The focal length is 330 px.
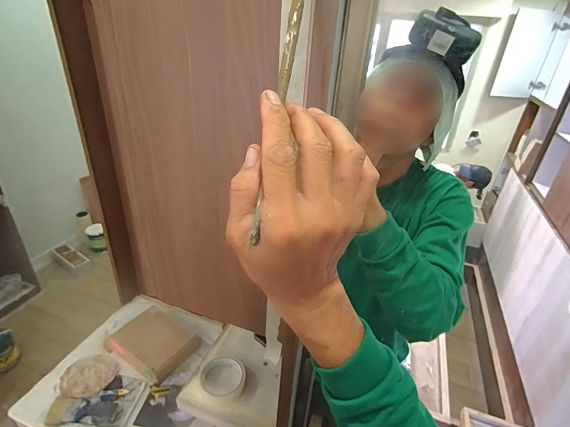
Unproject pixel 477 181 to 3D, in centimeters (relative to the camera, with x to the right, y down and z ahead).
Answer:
(144.1, -24.3, 249.1)

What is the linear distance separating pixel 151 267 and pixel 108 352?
1.055m

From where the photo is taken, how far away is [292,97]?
0.971 feet

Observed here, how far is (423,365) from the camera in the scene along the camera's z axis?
191.2 centimetres

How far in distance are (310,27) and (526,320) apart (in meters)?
2.258

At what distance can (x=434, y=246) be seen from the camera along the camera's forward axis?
55.2 centimetres

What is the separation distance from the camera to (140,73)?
342 millimetres

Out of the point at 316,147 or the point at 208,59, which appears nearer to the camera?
the point at 316,147

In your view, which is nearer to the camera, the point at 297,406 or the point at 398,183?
the point at 297,406

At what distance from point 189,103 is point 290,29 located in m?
0.149

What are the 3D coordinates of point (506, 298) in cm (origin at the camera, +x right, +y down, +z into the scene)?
(148.3, 57.1, 222.7)

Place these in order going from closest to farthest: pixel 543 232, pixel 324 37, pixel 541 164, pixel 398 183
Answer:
pixel 324 37
pixel 398 183
pixel 543 232
pixel 541 164

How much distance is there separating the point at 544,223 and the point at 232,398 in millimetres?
2102

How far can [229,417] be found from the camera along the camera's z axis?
0.611m

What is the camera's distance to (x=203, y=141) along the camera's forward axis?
0.356 meters

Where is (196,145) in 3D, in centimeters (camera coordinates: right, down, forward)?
(-9.6, -7.4, 36.1)

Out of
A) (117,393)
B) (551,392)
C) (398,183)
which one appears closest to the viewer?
(398,183)

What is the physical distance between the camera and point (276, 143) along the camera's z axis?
20.3 centimetres

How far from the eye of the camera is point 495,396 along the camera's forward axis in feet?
6.645

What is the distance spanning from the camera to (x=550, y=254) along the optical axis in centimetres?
180.8

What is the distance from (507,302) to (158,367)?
217.8cm

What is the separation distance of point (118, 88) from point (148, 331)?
117.6cm

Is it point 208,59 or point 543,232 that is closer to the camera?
point 208,59
